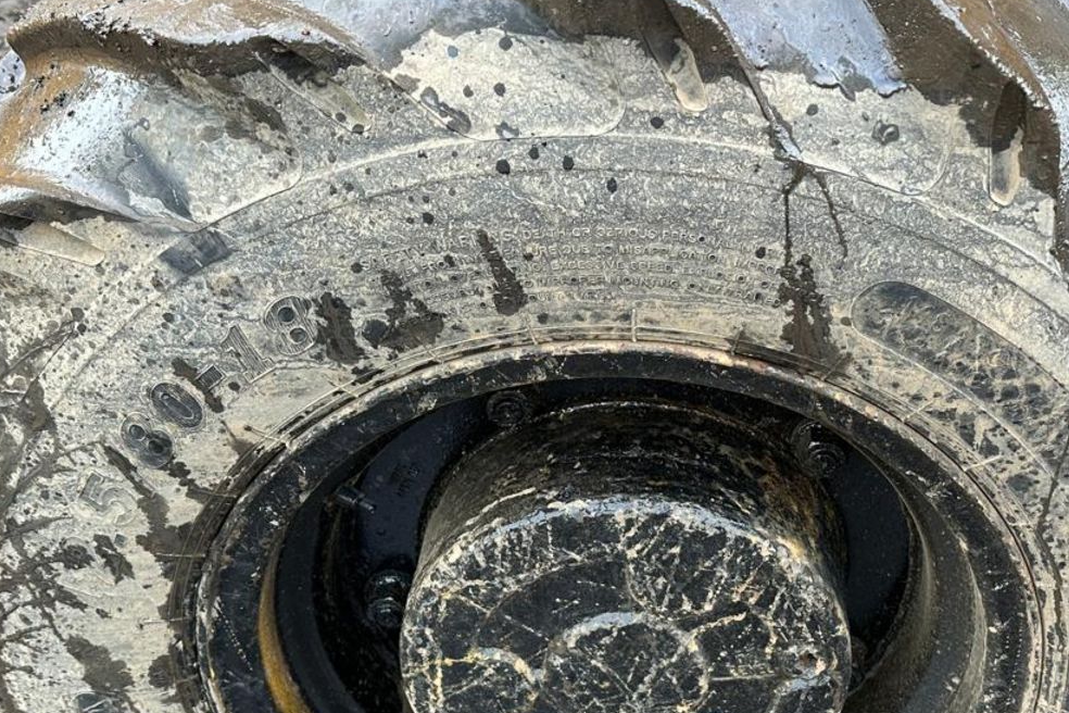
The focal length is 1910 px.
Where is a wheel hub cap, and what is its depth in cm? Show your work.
Location: (629, 613)
Opposite edges: (404, 626), (842, 605)
Apparent size = √((842 - 404)² + (626 - 605)²) = 439 px
Real size ≈ 27.0 cm
Distance from the camera = focal length × real size / apparent size = 1910 × 27.0 / 439 = 117.5 cm
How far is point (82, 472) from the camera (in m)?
1.097
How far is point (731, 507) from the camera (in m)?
1.147
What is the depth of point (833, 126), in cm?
99.7
